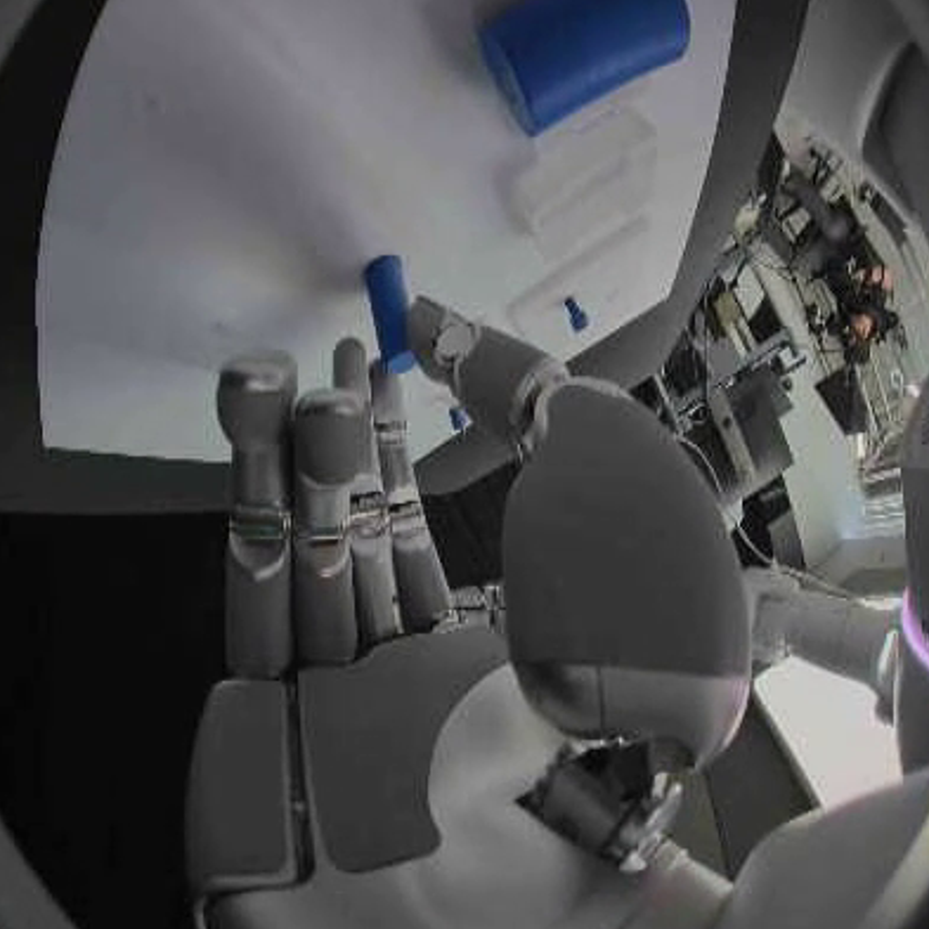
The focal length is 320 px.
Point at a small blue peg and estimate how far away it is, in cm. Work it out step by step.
Position in the image: (386, 308)
Edge pixels: (380, 256), (399, 372)
Span in pixels = sqrt((399 - 380)^2 + (372 - 256)^2) = 118 px
Actual span ≈ 4.4 cm
Depth = focal length * actual span / span in pixels = 320 * 4.4 / 118 = 11.9 cm
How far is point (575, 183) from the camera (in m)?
0.133
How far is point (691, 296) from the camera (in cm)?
32.6
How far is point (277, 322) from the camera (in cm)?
13.0
